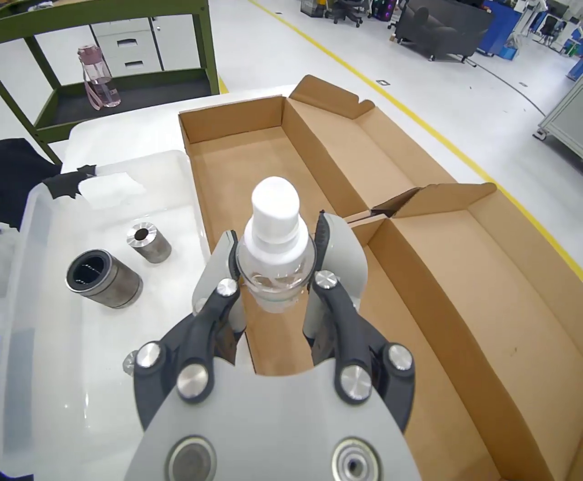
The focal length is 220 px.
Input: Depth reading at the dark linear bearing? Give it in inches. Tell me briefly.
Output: The dark linear bearing sits about 8.8 inches away.
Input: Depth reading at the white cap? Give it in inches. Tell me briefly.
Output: The white cap sits about 2.9 inches away.
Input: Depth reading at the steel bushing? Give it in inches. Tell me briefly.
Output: The steel bushing sits about 10.7 inches away.
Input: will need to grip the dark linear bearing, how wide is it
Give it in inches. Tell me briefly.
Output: It measures about 2.1 inches.
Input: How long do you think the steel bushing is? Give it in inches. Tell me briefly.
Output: Roughly 2.4 inches at its longest.
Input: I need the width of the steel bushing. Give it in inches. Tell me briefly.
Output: The steel bushing: about 1.5 inches.
